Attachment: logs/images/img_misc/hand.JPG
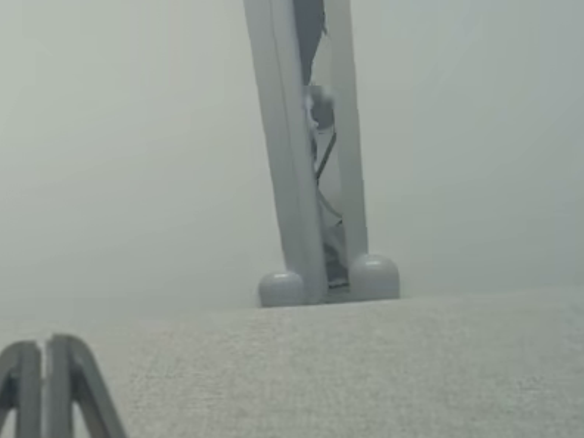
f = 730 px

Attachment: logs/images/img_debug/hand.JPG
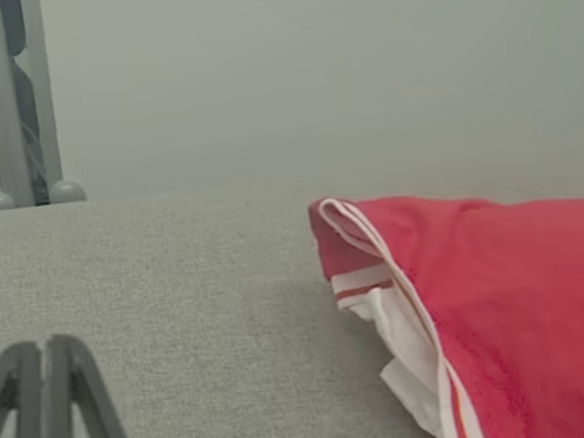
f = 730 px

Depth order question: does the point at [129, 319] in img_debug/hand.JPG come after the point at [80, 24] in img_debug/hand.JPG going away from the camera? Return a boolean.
false
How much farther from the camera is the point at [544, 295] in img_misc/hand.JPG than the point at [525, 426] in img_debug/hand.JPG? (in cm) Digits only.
12.1
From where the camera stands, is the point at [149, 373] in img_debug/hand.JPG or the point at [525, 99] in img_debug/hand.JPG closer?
point at [149, 373] in img_debug/hand.JPG
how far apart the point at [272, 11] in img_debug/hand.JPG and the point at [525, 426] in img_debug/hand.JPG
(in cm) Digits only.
55.9
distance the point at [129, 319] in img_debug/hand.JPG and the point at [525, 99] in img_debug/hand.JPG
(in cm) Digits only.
61.3
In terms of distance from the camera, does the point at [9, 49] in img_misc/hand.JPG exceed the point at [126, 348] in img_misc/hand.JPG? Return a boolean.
true
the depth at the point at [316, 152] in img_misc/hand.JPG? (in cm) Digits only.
65.3
